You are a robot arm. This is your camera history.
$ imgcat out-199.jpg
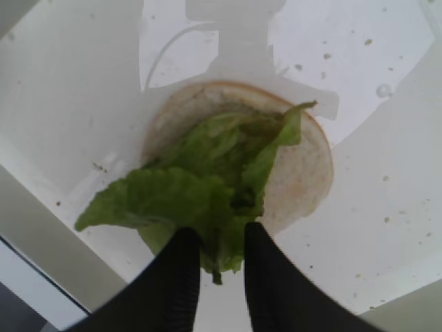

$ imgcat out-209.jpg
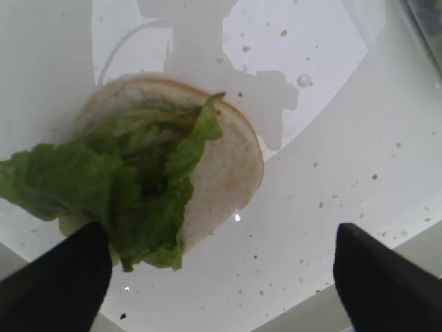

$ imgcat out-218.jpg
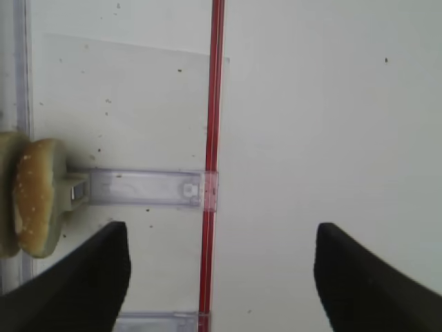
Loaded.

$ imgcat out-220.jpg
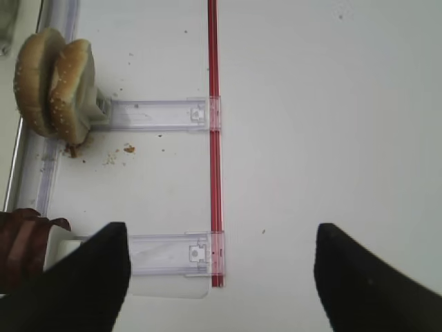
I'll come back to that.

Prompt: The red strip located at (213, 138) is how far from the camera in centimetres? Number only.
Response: 35.0

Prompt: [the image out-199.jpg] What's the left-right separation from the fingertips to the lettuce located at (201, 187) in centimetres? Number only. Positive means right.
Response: -0.7

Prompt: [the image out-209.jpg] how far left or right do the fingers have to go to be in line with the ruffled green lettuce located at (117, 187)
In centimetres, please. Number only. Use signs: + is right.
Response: -3.4

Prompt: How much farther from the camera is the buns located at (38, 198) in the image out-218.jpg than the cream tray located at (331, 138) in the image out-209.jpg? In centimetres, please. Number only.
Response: 5.6

